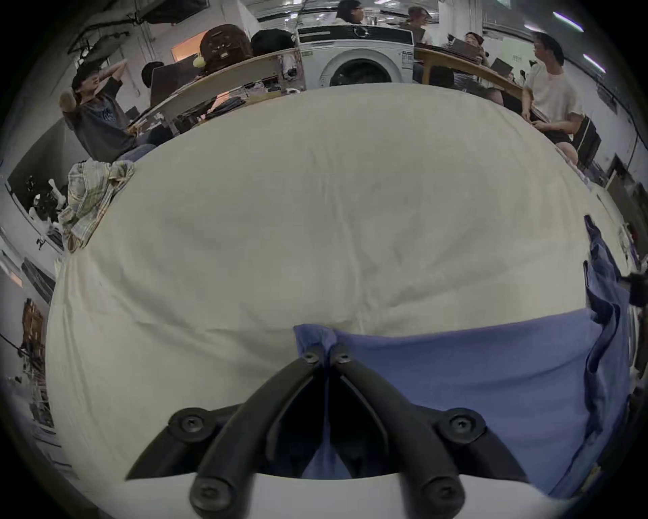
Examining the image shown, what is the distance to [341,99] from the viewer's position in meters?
0.324

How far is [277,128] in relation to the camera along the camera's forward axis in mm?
256

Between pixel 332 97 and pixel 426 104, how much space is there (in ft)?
0.704

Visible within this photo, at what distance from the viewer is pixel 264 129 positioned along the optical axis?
0.262 m

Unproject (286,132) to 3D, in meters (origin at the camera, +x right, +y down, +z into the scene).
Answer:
(-0.055, -0.186, 0.238)

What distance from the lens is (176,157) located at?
290 millimetres

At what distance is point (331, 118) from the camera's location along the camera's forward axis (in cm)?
25.2

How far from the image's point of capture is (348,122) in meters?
0.237

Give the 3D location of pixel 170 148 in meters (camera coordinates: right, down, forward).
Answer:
(-0.428, -0.311, 0.362)

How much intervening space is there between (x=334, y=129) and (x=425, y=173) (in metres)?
0.145

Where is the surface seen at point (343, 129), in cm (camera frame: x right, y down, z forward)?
(2.6, -17.7, 22.2)

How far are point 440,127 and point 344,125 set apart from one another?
15.6 cm

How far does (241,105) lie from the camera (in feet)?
3.273

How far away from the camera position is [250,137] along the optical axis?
0.829 ft

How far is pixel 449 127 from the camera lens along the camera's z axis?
0.220 m
